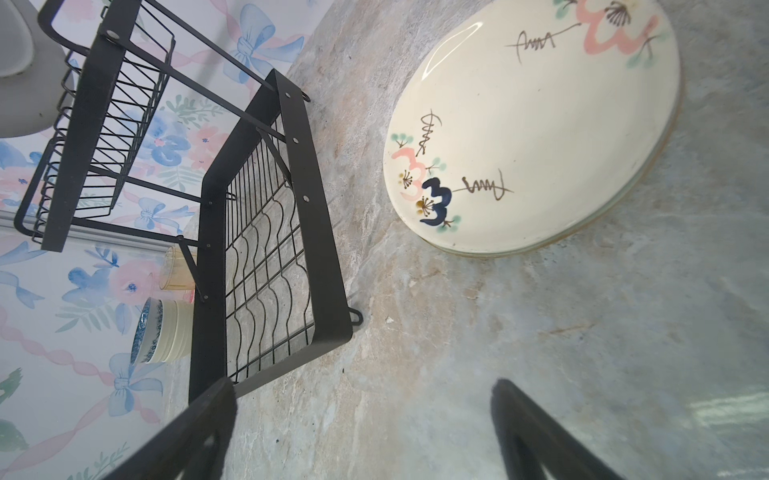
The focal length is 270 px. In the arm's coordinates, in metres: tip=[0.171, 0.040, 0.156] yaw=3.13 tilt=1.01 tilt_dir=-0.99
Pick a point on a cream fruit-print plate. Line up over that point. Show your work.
Cream fruit-print plate: at (532, 121)
Going straight down, the gripper lands at: (493, 360)
Error right in the picture ≈ 0.056 m
Error up in the picture ≈ 0.159 m
Picture right, in the arm's axes = (cos(yaw), sin(yaw)) = (cos(3.13), sin(3.13)) = (-1.000, 0.012)
Picture up, in the arm's axes = (-sin(yaw), cos(yaw)) = (-0.012, -1.000)
Move = error right · picture right + error up · picture up = 0.056 · (-1.000, 0.012) + 0.159 · (-0.012, -1.000) = (-0.058, -0.158) m
Goal = tip + move = (0.171, 0.040) + (-0.058, -0.158) = (0.113, -0.118) m
Length of the move = √((-0.058)² + (-0.158)²) = 0.168 m
Lined up before the move (within 0.02 m)? 0.168 ≥ 0.02, so no
